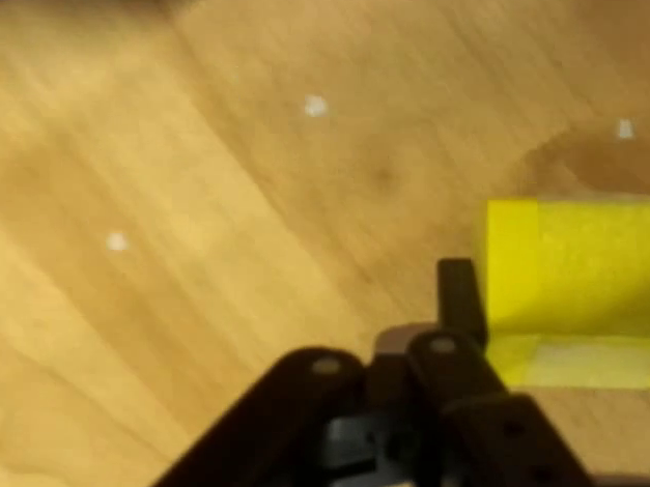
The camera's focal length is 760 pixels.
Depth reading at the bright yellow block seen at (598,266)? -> 134 mm
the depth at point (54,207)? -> 241 mm
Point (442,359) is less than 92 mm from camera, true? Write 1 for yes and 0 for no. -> 0
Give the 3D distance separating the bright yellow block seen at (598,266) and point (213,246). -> 127 mm
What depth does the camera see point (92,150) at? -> 230 mm
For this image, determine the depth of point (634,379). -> 144 mm
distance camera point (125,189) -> 232 mm
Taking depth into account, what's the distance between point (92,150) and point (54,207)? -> 24 mm
